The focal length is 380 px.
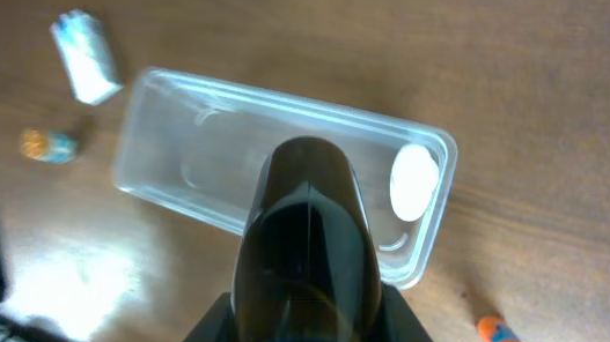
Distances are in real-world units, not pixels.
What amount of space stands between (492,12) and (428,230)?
0.826 feet

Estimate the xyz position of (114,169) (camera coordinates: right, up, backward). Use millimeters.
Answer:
(-267, 2, -510)

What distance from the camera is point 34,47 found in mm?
576

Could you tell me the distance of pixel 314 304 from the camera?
6.9 centimetres

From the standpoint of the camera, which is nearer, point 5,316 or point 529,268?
point 529,268

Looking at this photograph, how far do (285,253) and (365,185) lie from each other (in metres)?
0.346

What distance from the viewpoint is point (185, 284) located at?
1.517ft

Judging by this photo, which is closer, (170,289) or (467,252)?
(467,252)

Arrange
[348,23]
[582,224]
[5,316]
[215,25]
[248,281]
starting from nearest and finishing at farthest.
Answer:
[248,281] → [582,224] → [348,23] → [215,25] → [5,316]

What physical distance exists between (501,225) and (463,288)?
0.072 metres

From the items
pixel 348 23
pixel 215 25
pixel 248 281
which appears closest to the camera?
pixel 248 281

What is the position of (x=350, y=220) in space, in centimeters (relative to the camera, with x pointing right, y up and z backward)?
(1.0, -1.1, -8.4)

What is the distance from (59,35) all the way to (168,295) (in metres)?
0.401

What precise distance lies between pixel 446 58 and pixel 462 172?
4.86 inches

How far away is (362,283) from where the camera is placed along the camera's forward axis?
77mm

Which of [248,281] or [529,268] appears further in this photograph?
[529,268]

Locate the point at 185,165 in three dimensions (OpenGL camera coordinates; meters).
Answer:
(-0.155, 0.007, -0.479)

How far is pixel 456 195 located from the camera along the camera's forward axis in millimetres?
390

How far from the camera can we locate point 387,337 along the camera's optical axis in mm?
70

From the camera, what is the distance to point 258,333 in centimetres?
6.9

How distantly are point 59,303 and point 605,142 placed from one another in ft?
2.241

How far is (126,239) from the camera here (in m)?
0.493

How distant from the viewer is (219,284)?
45.1 centimetres
